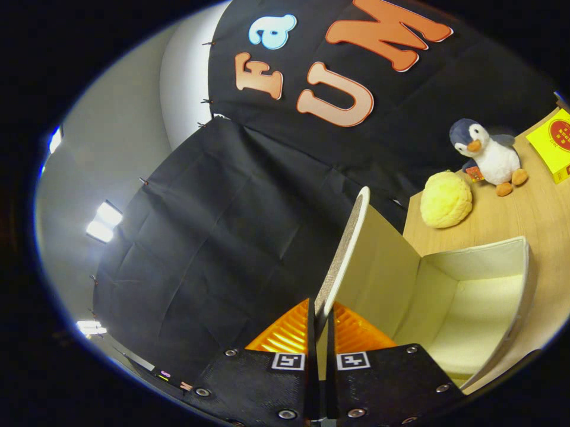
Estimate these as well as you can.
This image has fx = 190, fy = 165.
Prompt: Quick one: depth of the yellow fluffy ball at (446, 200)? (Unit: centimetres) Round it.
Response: 35 centimetres.

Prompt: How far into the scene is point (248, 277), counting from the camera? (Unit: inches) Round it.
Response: 32 inches.

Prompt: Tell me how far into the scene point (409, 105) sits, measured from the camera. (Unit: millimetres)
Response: 469 millimetres.

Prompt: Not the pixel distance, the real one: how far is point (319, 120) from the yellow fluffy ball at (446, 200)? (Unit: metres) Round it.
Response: 0.67 metres.

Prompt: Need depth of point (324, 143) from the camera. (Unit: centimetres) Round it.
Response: 92 centimetres.

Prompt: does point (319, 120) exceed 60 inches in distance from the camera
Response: No.

